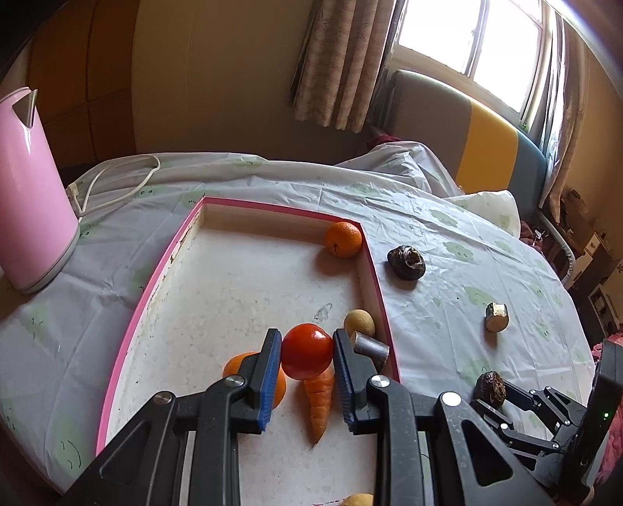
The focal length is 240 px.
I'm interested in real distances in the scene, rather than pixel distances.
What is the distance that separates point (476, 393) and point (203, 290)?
27.7 centimetres

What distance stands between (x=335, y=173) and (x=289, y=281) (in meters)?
0.252

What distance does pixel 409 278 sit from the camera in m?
0.258

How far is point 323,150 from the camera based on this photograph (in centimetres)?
109.8

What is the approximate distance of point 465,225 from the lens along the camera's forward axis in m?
0.403

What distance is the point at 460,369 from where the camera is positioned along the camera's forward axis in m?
0.190

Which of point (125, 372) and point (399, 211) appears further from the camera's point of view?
point (399, 211)

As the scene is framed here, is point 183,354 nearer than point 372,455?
No

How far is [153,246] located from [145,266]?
1.19 inches

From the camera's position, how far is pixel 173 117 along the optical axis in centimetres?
102.4

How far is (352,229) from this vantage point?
0.245 metres

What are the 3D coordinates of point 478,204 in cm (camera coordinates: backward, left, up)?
(-56.2, -52.0, 20.5)

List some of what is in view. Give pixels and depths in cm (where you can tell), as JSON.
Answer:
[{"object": "small yellow fruit", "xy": [359, 322], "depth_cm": 18.3}, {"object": "orange", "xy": [234, 365]}, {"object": "pink kettle", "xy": [31, 195]}, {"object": "white cord", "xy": [137, 189]}, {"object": "red tomato", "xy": [307, 351], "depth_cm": 11.2}, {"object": "pink tray", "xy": [154, 280], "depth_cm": 16.3}]

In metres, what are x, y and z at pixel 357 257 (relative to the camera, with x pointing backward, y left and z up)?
(-0.256, -0.056, 0.016)

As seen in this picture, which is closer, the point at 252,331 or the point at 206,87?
the point at 252,331

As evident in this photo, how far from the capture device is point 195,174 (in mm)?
330

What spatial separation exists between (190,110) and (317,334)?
1436 millimetres

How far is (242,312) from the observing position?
19.2 centimetres
